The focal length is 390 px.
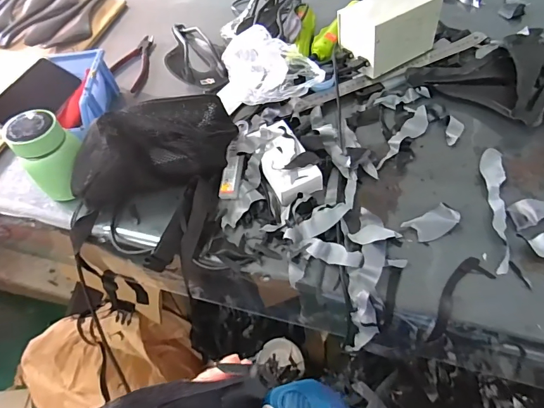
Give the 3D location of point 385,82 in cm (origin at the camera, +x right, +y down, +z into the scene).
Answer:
(19.5, -20.9, 63.6)

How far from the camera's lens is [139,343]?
0.948 metres

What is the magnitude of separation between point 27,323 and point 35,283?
25.5 cm

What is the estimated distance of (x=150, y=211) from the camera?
0.564 metres

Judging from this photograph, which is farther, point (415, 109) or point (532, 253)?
point (415, 109)

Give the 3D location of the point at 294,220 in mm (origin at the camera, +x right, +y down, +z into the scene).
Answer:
(30, 19, 500)

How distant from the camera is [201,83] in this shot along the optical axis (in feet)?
2.259

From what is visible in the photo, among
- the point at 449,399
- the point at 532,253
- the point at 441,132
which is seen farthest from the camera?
the point at 449,399

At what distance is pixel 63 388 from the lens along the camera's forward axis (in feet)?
3.675

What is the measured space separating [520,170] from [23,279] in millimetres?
1434

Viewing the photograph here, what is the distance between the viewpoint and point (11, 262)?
1.354 metres

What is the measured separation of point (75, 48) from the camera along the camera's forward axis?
2.601ft

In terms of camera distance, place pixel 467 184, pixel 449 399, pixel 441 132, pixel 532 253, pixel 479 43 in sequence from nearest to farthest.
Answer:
pixel 532 253 → pixel 467 184 → pixel 441 132 → pixel 479 43 → pixel 449 399

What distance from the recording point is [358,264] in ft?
1.521

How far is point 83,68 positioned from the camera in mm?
683

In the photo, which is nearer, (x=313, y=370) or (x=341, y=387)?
(x=341, y=387)

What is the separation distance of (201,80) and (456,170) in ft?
1.496

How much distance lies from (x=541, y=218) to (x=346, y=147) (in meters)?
0.263

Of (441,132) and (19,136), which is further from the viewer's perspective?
(441,132)

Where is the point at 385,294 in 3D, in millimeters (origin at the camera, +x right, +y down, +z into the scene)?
(133, 103, 458)

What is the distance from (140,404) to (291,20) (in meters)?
0.665

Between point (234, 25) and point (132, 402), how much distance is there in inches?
28.79

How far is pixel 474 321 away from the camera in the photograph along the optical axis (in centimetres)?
43.9
